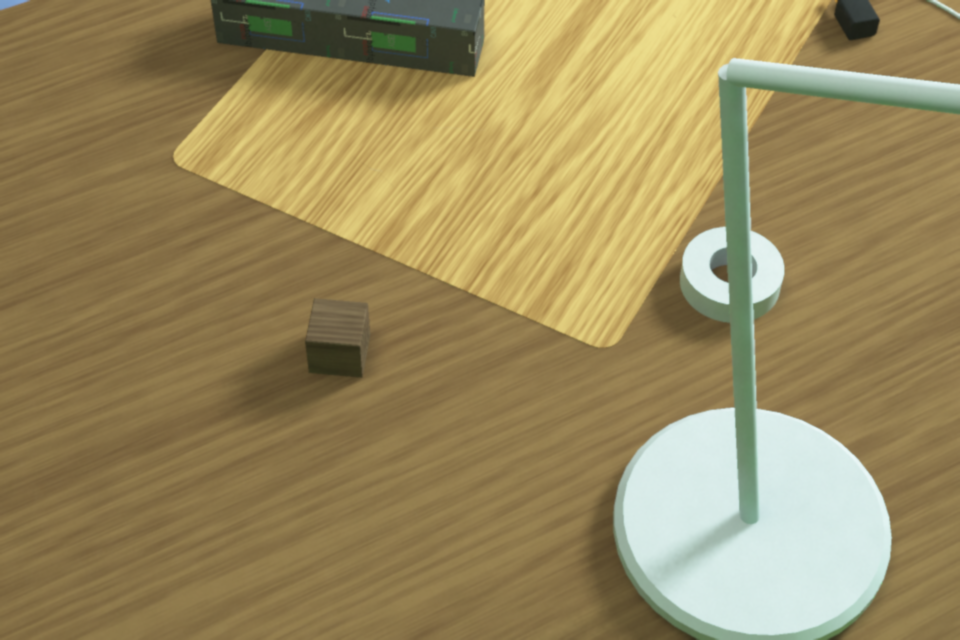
Input: How far would I have to move to get from the plug at [856, 18] to the cube at [338, 337] in a straight line? Measure in m.
Output: 0.49 m
Input: How long would a straight line from the spot at pixel [15, 72] to the spot at pixel [36, 378] be? Measure in m.
Output: 0.28 m
Input: How far does the camera sit from the plug at [856, 18]? Measure in m.
Output: 1.25 m
Input: How far from the camera would you say the cube at [338, 337] is? Measure in m.
Output: 1.04 m
Input: Which one's further back, the spot at pixel [36, 378] or the spot at pixel [15, 72]?
Output: The spot at pixel [15, 72]
Input: For the log: distance between the spot at pixel [705, 600] and the spot at pixel [244, 194]? Measure in m.
Output: 0.44 m
Input: Looking at this photo, what's the depth of the spot at pixel [244, 194]? Measure in m.
Output: 1.16 m
Input: Where along the depth axis is the spot at pixel [430, 15], counting from the camera? Measure in m.
Output: 1.20 m
